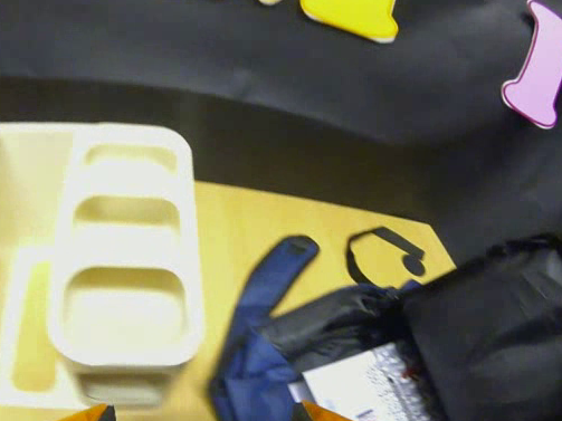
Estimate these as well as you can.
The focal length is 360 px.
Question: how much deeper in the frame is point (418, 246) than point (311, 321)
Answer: Depth-wise, point (418, 246) exceeds point (311, 321) by 295 mm.

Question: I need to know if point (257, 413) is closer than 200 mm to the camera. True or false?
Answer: false

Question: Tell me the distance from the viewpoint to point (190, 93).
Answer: The camera is separated from point (190, 93) by 456 mm.

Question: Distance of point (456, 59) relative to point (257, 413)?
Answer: The 3D distance between point (257, 413) and point (456, 59) comes to 607 mm.

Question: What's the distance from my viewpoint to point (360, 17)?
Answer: The distance from the camera to point (360, 17) is 417 mm.

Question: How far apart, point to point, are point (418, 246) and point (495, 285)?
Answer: In the real scene, point (418, 246) and point (495, 285) are separated by 382 mm, point to point.

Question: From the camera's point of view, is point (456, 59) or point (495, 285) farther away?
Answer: Of point (495, 285) and point (456, 59), the one with the larger depth is point (456, 59).

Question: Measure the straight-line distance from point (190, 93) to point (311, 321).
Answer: The estimated distance from point (311, 321) to point (190, 93) is 366 mm.

